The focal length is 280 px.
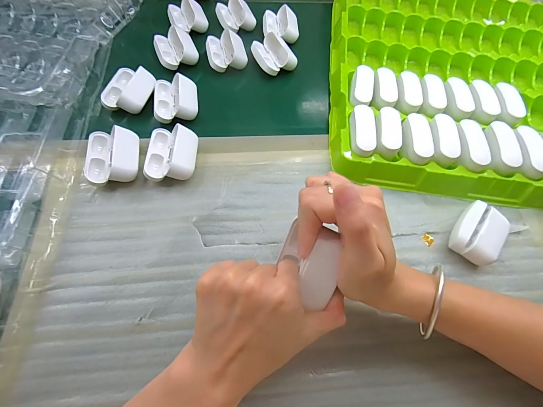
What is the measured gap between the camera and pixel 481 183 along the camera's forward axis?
1.005ft

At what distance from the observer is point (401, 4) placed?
48.2cm

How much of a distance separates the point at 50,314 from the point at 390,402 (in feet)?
0.97

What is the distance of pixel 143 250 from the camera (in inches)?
10.72

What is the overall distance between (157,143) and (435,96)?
0.34m

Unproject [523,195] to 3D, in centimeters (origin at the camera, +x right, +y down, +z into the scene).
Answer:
(27.8, -0.9, 30.8)

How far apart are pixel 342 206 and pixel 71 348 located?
251 mm

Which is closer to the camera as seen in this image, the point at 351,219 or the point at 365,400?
the point at 351,219

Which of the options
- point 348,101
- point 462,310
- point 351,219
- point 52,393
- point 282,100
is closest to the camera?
point 351,219

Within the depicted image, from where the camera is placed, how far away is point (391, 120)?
31.3 centimetres

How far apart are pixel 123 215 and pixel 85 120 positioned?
14.5cm

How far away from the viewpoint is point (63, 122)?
1.090ft

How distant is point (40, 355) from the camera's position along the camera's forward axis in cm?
23.0

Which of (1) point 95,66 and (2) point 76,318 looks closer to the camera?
(2) point 76,318

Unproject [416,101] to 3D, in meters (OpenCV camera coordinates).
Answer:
(0.176, -0.124, 0.338)

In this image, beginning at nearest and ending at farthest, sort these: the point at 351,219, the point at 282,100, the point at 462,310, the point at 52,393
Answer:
the point at 351,219
the point at 462,310
the point at 52,393
the point at 282,100

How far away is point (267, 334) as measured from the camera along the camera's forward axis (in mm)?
170

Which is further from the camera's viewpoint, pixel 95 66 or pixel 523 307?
pixel 95 66

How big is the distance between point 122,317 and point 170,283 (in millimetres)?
47

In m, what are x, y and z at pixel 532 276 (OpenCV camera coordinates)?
(0.262, 0.073, 0.280)

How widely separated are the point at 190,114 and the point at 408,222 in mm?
285

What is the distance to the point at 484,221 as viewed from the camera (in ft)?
0.92

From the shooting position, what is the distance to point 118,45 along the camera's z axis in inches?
18.44
